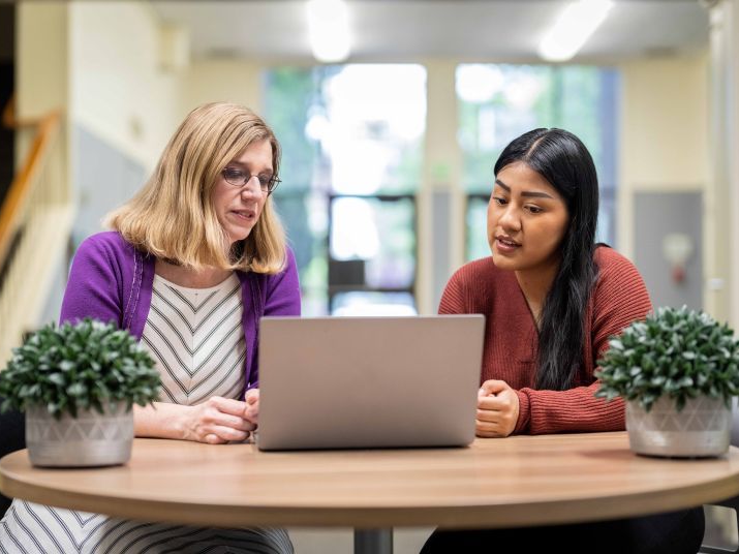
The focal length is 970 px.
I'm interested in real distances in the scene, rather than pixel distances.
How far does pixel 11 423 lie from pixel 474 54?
31.5 feet

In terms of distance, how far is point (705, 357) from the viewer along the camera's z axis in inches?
54.8

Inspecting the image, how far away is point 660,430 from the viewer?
55.9 inches

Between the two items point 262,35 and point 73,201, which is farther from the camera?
point 262,35

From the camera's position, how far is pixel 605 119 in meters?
11.3

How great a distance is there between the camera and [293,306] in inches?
82.6

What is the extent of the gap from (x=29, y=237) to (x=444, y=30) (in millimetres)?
4923

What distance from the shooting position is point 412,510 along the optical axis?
1.08 meters

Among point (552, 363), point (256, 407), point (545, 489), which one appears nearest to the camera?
point (545, 489)

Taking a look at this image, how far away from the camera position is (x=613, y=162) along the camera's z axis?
37.1 ft

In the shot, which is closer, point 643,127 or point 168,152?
point 168,152

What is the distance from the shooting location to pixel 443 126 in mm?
11093

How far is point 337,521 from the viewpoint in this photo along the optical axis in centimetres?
108

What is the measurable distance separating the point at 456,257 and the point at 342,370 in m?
9.69

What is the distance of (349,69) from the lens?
11.3 meters

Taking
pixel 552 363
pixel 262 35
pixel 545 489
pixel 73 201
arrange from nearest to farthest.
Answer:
pixel 545 489 < pixel 552 363 < pixel 73 201 < pixel 262 35

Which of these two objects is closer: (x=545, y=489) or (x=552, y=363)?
(x=545, y=489)

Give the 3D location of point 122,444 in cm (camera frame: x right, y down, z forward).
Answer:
(-34, 23, 135)

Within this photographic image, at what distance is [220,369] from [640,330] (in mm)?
861

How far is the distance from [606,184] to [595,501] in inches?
418

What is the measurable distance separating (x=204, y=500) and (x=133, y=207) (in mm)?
1070

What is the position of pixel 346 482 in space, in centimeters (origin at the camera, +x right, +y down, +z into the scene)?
(-3, 26, 124)

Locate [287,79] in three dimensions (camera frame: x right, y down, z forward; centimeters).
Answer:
(-95, -229, 1128)
